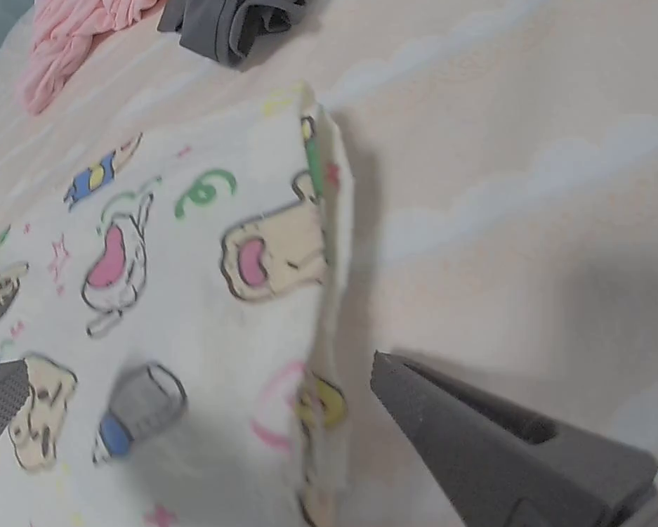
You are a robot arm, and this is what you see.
What's the z-distance of point (x=55, y=440) from the camera?
Point (x=55, y=440) has a depth from the camera of 4.1 in.
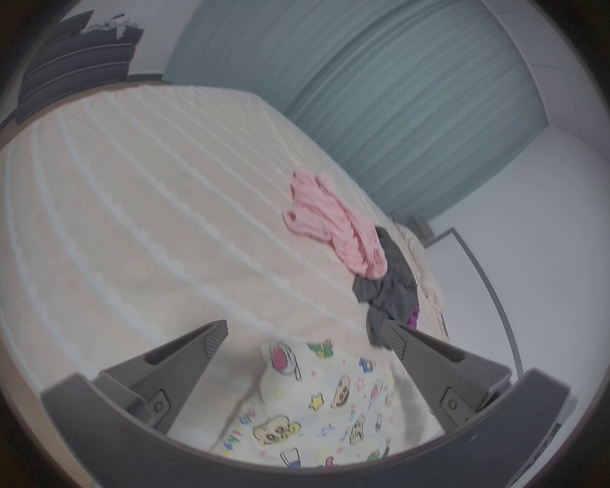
What's the z-distance of point (x=311, y=166) from the camera?
Point (x=311, y=166) has a depth from the camera of 26.7 in.
